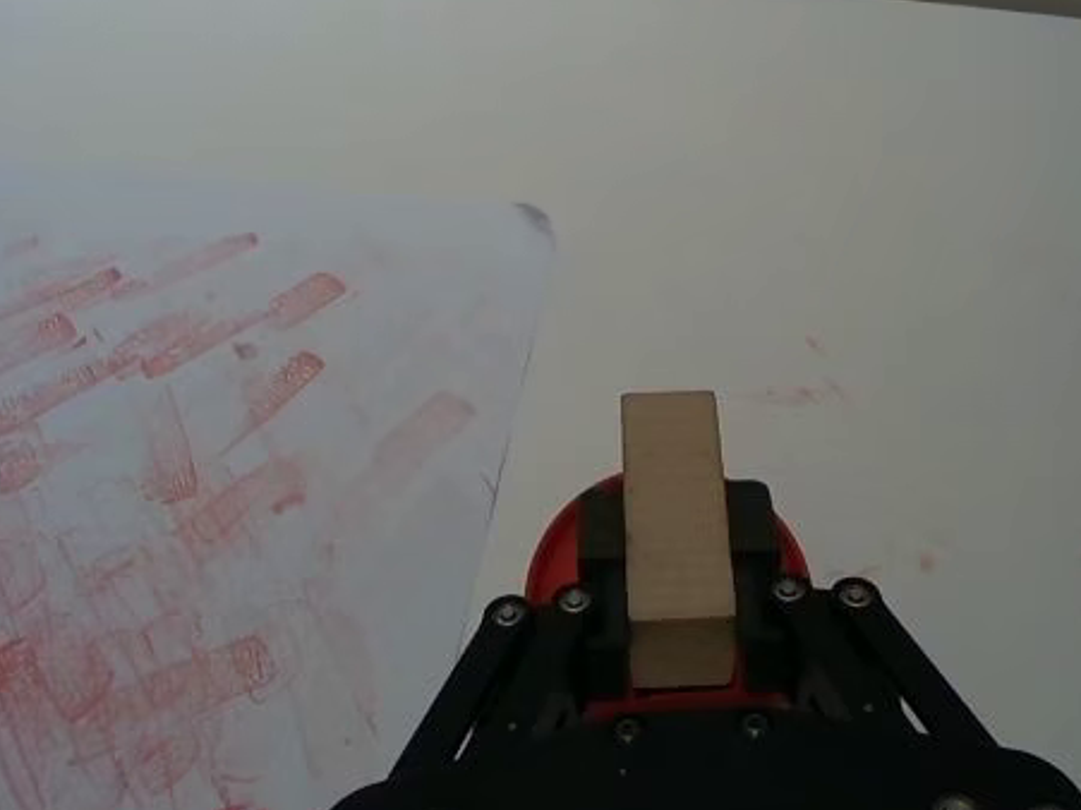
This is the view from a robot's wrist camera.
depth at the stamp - 15.4cm.
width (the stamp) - 1.7cm.
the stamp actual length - 4.8cm.
